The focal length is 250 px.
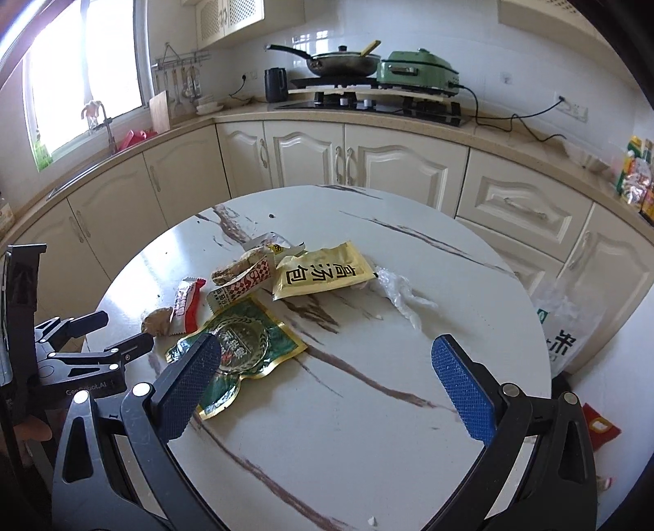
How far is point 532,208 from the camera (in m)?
0.503

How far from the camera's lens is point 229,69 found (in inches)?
55.53

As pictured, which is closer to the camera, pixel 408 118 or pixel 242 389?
pixel 242 389

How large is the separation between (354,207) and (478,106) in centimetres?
100.0

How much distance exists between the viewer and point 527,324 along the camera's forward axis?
20.2cm

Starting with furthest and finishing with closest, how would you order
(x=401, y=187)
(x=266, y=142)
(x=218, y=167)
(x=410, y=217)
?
(x=218, y=167), (x=266, y=142), (x=401, y=187), (x=410, y=217)

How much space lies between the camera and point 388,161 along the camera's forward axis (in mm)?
717

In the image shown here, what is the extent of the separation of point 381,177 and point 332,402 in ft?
2.399

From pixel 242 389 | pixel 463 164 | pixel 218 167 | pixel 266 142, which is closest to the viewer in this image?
pixel 242 389

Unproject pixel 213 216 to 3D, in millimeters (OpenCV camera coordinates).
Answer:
(-188, -80, 393)

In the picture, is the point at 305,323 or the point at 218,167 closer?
the point at 305,323

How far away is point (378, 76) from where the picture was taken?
66.9 centimetres

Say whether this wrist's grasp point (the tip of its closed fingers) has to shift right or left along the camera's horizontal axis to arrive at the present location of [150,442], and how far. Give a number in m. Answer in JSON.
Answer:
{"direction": "left", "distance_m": 0.045}

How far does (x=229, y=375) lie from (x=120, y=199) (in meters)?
1.142

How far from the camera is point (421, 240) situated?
12.52 inches

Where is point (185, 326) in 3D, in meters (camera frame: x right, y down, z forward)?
(-0.140, 0.063, 0.223)

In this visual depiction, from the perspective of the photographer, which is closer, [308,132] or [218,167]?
[308,132]

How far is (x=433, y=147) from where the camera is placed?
0.602m

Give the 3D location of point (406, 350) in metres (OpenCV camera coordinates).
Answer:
(0.071, 0.075, 0.202)

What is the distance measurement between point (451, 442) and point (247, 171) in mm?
1284

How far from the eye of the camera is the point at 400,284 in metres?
0.232

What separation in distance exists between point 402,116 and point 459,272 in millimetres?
618

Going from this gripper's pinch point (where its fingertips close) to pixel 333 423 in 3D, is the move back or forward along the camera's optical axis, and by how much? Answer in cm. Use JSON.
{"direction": "forward", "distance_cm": 3.0}

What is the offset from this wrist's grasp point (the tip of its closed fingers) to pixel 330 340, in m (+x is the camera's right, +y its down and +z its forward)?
(0.005, 0.030, 0.086)

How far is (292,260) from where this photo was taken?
0.258 metres

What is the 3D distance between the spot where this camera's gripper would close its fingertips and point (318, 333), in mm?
96

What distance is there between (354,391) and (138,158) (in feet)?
4.056
